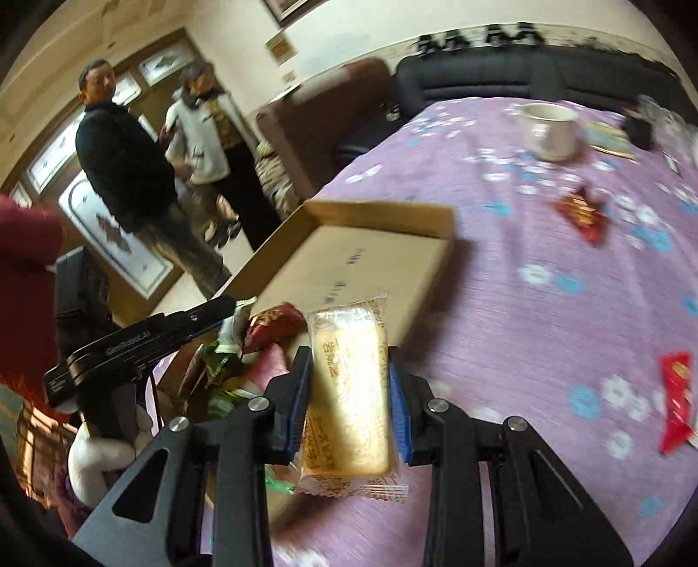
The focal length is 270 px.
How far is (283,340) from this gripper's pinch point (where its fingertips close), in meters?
0.12

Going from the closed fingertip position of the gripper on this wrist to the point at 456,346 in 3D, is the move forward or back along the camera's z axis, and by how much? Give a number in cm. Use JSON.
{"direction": "forward", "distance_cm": 4.7}

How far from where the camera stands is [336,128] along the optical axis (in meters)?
1.24

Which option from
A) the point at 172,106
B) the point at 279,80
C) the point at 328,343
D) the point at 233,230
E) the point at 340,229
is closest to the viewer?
the point at 328,343

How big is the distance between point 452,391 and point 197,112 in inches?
61.94

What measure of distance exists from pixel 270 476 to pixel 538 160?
17.45 inches

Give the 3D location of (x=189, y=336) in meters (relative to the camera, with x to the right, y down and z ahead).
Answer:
(-0.113, 0.034, 0.167)

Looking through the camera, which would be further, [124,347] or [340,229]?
[340,229]

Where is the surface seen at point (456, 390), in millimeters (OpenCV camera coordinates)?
(71, 66, 156)

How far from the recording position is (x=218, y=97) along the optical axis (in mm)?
1089

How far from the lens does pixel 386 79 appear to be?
4.335ft

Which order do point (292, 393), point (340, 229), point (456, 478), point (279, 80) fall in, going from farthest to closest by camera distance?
point (279, 80) > point (340, 229) > point (292, 393) > point (456, 478)

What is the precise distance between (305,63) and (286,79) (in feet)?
1.02

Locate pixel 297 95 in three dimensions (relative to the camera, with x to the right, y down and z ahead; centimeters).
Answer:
(-24.1, -93.7, 104.0)

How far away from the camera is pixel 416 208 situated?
234 mm

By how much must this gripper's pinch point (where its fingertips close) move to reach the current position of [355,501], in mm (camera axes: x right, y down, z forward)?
(4, 99, 3)

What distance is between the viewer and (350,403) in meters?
0.10

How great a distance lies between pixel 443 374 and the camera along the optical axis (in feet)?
0.55

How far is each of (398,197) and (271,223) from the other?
1414mm

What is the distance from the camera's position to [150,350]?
135 millimetres

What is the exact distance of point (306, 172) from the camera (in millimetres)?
1251

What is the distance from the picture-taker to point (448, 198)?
276 mm

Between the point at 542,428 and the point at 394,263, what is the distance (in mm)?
187

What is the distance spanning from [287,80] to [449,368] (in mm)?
2675

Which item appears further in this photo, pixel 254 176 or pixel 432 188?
pixel 254 176

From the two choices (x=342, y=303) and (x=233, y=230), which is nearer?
(x=342, y=303)

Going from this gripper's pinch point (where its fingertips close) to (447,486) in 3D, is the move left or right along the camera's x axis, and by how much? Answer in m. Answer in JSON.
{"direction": "right", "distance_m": 0.022}
